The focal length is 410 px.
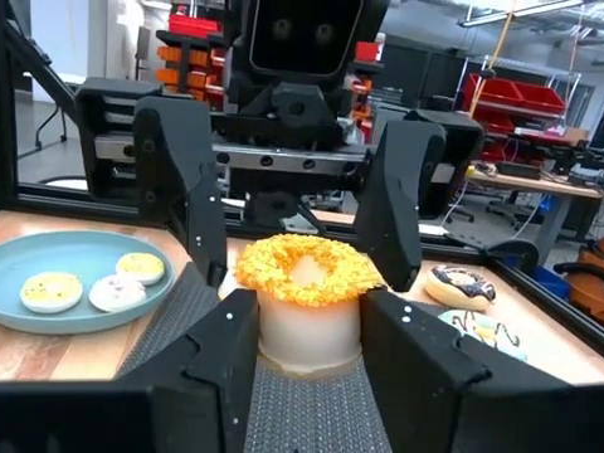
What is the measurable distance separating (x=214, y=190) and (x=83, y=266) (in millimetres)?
343

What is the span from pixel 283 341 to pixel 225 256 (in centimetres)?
3.8

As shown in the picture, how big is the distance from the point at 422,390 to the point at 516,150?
4224 millimetres

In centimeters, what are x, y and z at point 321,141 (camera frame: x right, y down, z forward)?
(0.9, -4.1, 19.7)

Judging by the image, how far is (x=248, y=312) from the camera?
0.085 metres

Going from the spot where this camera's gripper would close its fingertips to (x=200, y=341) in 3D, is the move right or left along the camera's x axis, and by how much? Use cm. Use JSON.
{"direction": "left", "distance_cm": 1.9}

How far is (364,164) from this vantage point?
0.195 metres

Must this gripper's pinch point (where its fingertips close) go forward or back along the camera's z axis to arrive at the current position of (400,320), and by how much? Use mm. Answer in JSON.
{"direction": "back", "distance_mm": 26}

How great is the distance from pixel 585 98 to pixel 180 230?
18.446 feet

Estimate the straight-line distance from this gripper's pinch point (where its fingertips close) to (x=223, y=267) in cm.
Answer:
2.8

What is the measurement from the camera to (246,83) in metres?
0.188

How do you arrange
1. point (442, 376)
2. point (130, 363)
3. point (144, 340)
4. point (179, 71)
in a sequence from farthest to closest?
point (179, 71), point (144, 340), point (130, 363), point (442, 376)

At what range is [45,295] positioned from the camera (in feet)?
1.071

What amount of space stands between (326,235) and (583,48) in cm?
530.6

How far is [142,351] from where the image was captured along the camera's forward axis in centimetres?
31.8

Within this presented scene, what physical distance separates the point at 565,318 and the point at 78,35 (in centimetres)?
485.0

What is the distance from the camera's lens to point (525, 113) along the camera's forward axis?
404.1 cm

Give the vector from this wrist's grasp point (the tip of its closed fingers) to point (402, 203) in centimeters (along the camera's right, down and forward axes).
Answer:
(3.5, -2.8, 4.5)

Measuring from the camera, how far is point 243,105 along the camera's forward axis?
190 millimetres

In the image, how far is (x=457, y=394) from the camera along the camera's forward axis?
0.062 m

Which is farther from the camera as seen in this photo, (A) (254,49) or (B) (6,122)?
(B) (6,122)

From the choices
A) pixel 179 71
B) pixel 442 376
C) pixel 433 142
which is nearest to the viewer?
pixel 442 376

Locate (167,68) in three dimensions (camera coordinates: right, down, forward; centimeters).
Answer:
(-79.4, -93.4, 235.2)

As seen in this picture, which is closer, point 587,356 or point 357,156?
point 357,156

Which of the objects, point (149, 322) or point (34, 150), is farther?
point (34, 150)

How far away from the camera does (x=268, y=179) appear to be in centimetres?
20.4

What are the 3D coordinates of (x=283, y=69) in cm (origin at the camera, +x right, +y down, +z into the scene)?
(-0.9, -7.4, 19.3)
